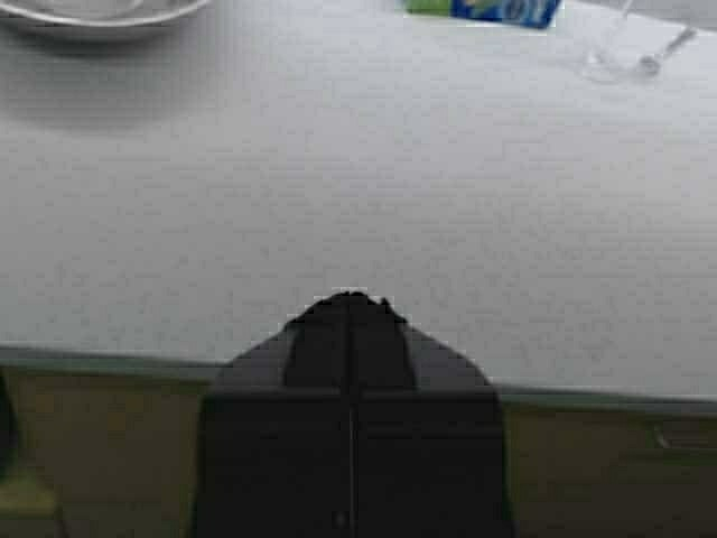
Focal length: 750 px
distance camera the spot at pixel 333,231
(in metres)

0.608

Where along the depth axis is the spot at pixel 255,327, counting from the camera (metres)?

0.540

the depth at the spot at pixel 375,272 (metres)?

0.596

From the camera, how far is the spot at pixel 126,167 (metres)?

0.590

